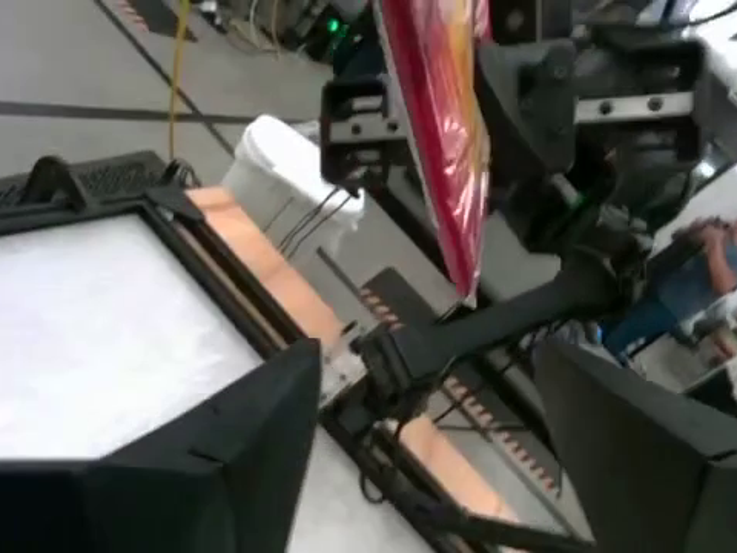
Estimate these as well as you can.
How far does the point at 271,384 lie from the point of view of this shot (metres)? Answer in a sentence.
The camera is 0.082 m from the point at 271,384.
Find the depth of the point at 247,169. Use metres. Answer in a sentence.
I'd say 1.532 m.
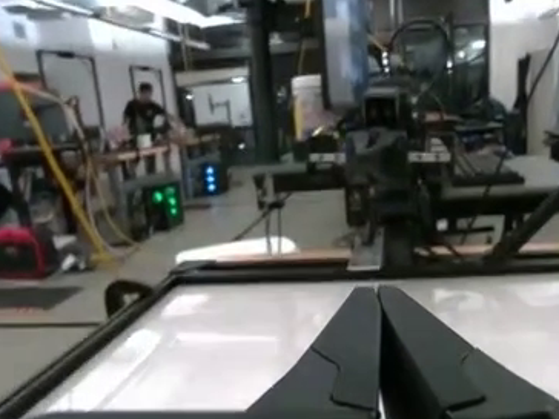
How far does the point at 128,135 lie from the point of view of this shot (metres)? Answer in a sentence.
The camera is 4.624 m from the point at 128,135.
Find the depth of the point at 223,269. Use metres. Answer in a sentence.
I'd say 0.858 m.
